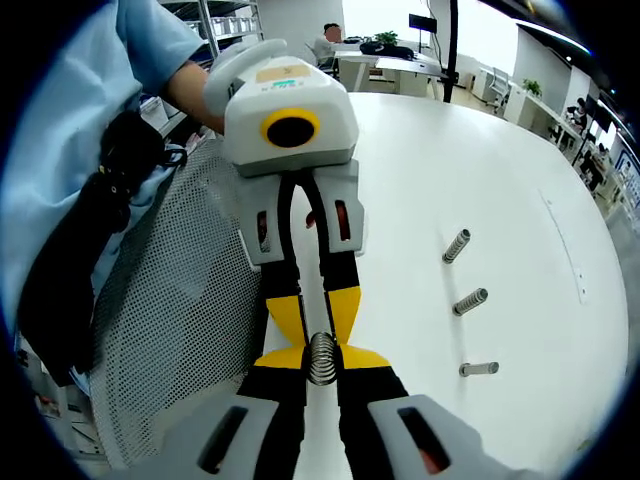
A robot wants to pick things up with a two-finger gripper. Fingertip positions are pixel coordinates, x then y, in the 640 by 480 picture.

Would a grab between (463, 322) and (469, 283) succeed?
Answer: Yes

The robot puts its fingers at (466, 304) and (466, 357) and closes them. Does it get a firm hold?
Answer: No

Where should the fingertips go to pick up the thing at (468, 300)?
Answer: [[459, 322], [477, 286]]

